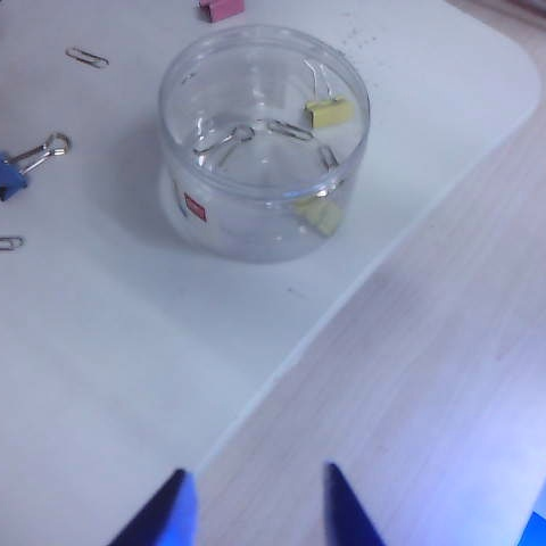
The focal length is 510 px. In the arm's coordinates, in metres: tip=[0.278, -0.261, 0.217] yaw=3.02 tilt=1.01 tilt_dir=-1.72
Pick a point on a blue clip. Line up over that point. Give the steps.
Blue clip: pixel (0, 170)
Spot straight below the gripper: (265, 533)
Error right in the picture ≈ -0.150 m
Error up in the picture ≈ 0.165 m
Picture right, in the arm's axes = (cos(yaw), sin(yaw)) = (cos(3.02), sin(3.02)) = (-0.993, 0.121)
Picture up, in the arm's axes = (-sin(yaw), cos(yaw)) = (-0.121, -0.993)
Move = error right × picture right + error up × picture up = -0.150 × (-0.993, 0.121) + 0.165 × (-0.121, -0.993) = (0.129, -0.182) m
Goal = tip + move = (0.278, -0.261) + (0.129, -0.182) = (0.407, -0.443) m
Distance to move = √(0.129² + (-0.182)²) = 0.223 m
Lined up before the move (within 0.02 m)? 0.223 ≥ 0.02, so no
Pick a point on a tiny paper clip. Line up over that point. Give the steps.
Tiny paper clip: pixel (76, 54)
Spot straight below the gripper: (265, 533)
Error right in the picture ≈ -0.134 m
Error up in the picture ≈ 0.261 m
Picture right, in the arm's axes = (cos(yaw), sin(yaw)) = (cos(3.02), sin(3.02)) = (-0.993, 0.121)
Picture up, in the arm's axes = (-sin(yaw), cos(yaw)) = (-0.121, -0.993)
Move = error right × picture right + error up × picture up = -0.134 × (-0.993, 0.121) + 0.261 × (-0.121, -0.993) = (0.101, -0.275) m
Goal = tip + move = (0.278, -0.261) + (0.101, -0.275) = (0.379, -0.536) m
Distance to move = √(0.101² + (-0.275)²) = 0.293 m
Lined up before the move (within 0.02 m)? 0.293 ≥ 0.02, so no
